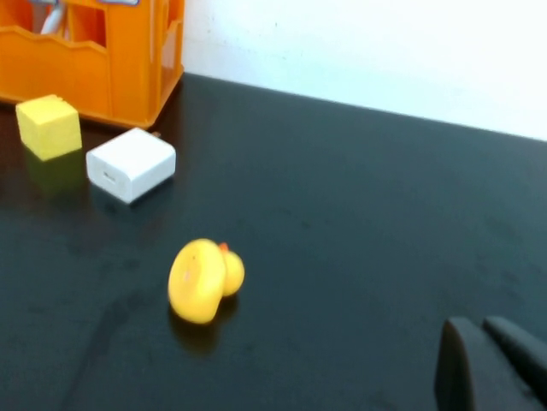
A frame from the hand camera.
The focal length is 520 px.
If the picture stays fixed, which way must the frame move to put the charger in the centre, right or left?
Left
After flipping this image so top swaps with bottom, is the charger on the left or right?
Left
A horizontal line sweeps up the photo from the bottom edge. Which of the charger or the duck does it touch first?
The duck
